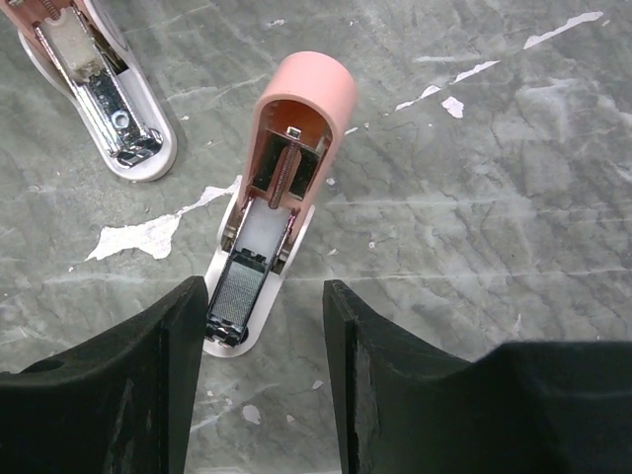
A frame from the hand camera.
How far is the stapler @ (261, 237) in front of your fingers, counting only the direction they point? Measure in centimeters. 1.2 centimeters
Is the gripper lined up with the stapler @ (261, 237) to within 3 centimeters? Yes
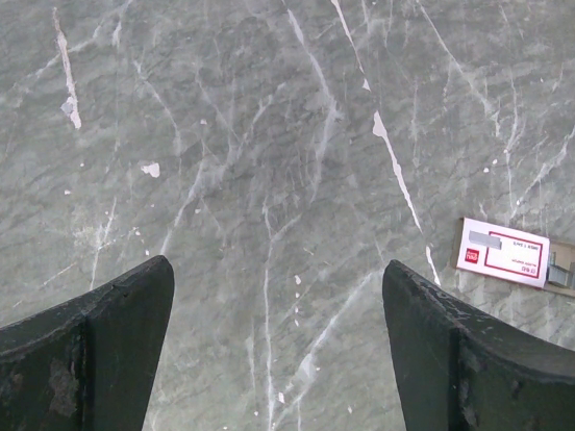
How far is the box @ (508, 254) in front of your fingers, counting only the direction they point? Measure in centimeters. 10.6 centimeters
